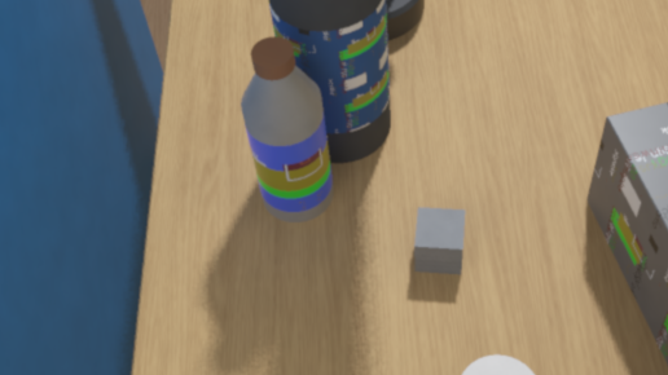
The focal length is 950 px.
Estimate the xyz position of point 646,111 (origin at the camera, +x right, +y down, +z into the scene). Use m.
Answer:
(0.225, -0.054, 0.689)

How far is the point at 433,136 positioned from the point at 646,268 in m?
0.22

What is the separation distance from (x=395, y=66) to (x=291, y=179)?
19.8 cm

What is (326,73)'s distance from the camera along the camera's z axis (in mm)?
727

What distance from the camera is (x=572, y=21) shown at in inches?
35.21

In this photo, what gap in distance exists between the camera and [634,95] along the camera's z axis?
0.83 meters

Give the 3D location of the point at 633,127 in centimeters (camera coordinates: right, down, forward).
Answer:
(21.3, -4.3, 68.2)

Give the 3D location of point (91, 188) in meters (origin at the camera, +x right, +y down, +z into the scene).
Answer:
(-0.305, 0.001, 1.195)

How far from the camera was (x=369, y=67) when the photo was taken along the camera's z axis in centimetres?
73.8

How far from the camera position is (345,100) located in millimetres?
752

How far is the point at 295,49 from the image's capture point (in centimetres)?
71.7

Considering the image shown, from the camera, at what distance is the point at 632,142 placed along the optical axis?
0.67m

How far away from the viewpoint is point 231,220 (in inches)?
31.06

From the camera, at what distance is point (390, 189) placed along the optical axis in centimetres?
79.5
